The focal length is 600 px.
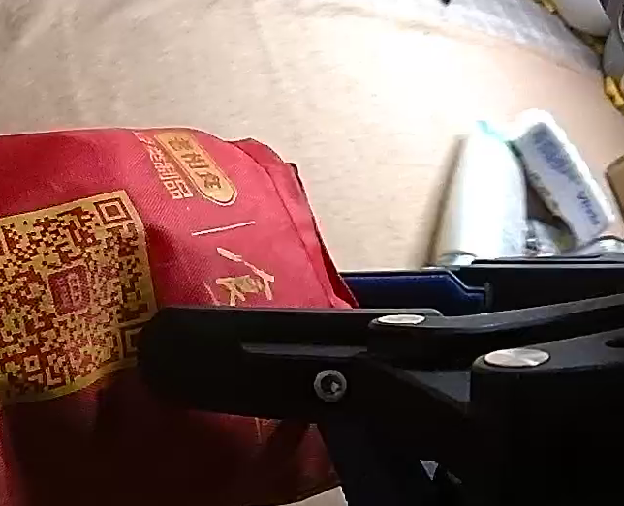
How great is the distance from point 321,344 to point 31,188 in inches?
2.33

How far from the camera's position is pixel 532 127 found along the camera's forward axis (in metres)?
0.300

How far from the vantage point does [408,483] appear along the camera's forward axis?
85 mm

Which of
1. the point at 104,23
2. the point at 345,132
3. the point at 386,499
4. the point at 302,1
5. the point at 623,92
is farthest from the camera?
the point at 623,92

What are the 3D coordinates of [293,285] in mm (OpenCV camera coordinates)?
(-4, 7, 130)

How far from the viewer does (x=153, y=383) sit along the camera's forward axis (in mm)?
100

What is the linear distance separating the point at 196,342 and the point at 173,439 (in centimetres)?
2.6

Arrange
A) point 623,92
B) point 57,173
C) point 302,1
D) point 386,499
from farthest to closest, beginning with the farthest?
point 623,92
point 302,1
point 57,173
point 386,499

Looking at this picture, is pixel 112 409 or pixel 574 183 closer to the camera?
pixel 112 409

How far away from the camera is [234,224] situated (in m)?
0.127

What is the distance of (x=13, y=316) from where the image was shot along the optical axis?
9.1 cm

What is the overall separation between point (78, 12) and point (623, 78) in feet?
1.690

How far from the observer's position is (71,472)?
0.098 m

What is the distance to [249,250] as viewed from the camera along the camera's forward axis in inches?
4.96

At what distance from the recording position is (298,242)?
13.8 centimetres

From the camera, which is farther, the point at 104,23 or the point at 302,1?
the point at 302,1

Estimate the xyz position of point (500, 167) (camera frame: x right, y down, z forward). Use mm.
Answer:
(95, -39, 285)

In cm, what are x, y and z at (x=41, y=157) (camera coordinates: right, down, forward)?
(-5.2, -1.8, 10.7)

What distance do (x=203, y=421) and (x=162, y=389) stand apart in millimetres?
15

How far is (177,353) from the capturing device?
97mm

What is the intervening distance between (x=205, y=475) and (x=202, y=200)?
0.187ft

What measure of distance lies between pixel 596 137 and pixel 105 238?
1.496ft

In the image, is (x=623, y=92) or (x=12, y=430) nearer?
(x=12, y=430)
